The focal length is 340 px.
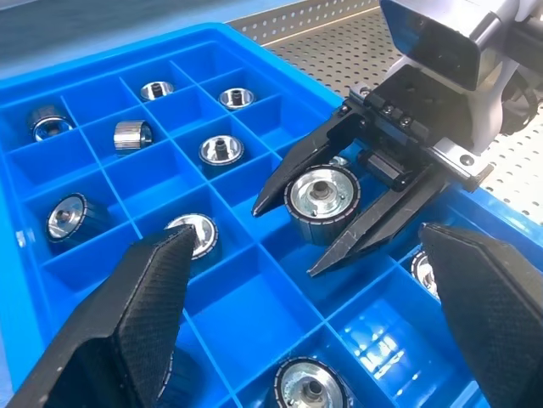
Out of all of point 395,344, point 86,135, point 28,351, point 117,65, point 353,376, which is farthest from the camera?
point 117,65

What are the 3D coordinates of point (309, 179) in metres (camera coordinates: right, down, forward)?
(0.019, -0.014, 0.168)

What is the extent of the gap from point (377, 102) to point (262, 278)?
0.119m

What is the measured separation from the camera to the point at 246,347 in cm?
18.1

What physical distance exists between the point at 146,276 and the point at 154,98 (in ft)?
0.904

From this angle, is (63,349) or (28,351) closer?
(63,349)

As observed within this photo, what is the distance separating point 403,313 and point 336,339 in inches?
2.14

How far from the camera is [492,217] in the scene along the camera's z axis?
173mm

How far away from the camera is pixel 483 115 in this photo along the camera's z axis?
0.151 meters

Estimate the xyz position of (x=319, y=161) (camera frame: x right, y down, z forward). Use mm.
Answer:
(26, -25, 182)

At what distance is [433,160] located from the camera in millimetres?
151

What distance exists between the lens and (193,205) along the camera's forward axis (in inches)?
8.59

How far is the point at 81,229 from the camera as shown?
0.685 feet

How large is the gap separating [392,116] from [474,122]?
0.123 ft

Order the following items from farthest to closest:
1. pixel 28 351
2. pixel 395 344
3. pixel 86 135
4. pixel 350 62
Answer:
pixel 350 62 → pixel 86 135 → pixel 395 344 → pixel 28 351

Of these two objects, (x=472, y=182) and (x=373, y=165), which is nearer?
(x=472, y=182)

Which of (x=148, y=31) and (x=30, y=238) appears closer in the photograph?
(x=30, y=238)

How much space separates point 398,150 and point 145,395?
0.490ft

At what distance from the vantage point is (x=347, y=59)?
42.1 centimetres

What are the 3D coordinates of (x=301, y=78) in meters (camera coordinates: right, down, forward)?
(0.023, -0.103, 0.262)

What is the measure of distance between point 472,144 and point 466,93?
0.082ft

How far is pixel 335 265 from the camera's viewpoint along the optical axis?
15.8 centimetres

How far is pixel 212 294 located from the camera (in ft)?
0.628
